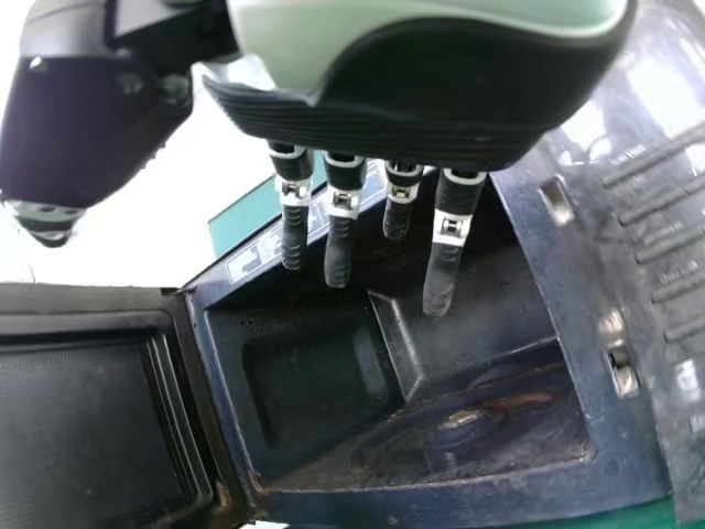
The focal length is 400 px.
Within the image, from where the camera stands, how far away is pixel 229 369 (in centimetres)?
34.9

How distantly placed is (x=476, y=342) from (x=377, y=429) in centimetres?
17.8

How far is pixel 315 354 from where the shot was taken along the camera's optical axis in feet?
1.394

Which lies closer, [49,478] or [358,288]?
[49,478]

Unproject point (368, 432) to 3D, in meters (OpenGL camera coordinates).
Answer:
(0.000, -0.219, -0.422)

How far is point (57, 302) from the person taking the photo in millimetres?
252

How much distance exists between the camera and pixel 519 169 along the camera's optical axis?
19.8 centimetres

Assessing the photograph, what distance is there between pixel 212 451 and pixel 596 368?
0.320 meters

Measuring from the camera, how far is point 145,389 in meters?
0.294

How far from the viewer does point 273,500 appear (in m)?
0.313

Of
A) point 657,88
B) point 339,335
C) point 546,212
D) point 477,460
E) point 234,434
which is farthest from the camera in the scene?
point 339,335

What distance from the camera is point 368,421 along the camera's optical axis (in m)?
0.441

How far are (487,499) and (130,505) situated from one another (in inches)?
10.42

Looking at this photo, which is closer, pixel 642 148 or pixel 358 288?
pixel 642 148

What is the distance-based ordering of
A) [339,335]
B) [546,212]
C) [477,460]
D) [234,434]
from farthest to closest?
1. [339,335]
2. [234,434]
3. [477,460]
4. [546,212]

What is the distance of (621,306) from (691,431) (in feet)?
0.215

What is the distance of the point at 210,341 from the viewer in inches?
13.65

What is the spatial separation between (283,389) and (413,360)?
0.208m

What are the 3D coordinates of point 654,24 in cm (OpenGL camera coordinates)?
(13.4, 10.0, -14.1)

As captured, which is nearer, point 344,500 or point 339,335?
point 344,500

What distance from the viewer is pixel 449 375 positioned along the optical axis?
1.723ft

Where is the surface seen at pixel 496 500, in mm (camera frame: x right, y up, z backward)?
(77, -159, -204)

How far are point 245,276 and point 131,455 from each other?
0.179m
